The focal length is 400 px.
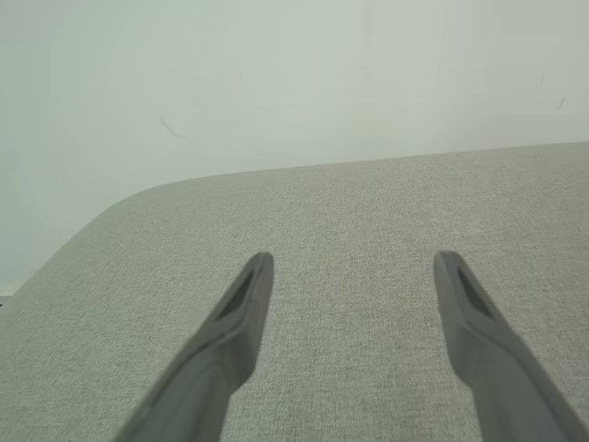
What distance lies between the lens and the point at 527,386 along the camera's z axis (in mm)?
68

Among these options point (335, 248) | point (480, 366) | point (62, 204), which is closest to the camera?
point (480, 366)

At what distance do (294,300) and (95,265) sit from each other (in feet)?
0.672

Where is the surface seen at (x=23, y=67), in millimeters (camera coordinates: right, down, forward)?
(-402, -228, 661)

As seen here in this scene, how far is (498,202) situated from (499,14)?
1.120ft

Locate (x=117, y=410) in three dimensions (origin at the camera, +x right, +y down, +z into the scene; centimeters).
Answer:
(-9.7, 10.4, 22.4)

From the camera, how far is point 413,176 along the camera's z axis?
385mm

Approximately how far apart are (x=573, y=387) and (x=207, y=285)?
0.238 meters

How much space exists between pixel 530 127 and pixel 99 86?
0.650 m

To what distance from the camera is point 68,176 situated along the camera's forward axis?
738mm

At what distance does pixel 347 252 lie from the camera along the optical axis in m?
0.294

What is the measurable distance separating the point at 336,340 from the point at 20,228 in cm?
79.3

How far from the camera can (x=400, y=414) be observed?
0.184 meters

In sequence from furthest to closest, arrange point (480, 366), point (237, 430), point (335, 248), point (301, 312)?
point (335, 248), point (301, 312), point (237, 430), point (480, 366)

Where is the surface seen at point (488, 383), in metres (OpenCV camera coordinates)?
(0.039, 0.033, 0.075)

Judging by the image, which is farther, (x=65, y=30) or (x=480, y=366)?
(x=65, y=30)

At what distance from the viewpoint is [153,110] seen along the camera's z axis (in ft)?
2.154

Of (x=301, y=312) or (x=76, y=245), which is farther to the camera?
(x=76, y=245)

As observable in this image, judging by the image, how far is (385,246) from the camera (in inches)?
11.37

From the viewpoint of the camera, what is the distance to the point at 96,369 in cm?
25.5

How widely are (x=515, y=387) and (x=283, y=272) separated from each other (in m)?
0.228

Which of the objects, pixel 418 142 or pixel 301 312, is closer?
pixel 301 312

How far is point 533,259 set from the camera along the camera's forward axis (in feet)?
0.802
